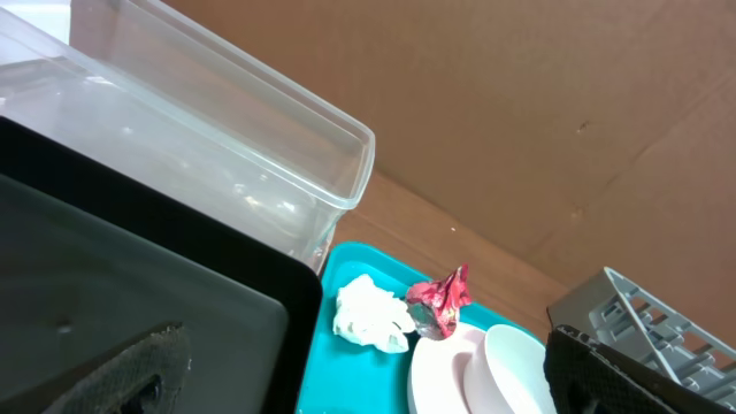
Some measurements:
[request] Which is at a greater distance from the camera, the napkin at column 370, row 313 or the surface at column 86, row 69?
[reply] napkin at column 370, row 313
[request] How much more remote from the camera is the surface at column 92, row 22 than the surface at column 259, row 206 (cm)? Number only.
[reply] 9.6
[request] how far away is the surface at column 546, row 211 from the camera in this shot
Report lengths in cm. Number only.
[reply] 61.7
[request] Of the two, the surface at column 54, row 21 and the surface at column 250, row 352, which one is farther back?
[reply] surface at column 54, row 21
[request] Checking: how far is the surface at column 153, row 238 from my camera right now (cm)? Number only.
[reply] 28.2
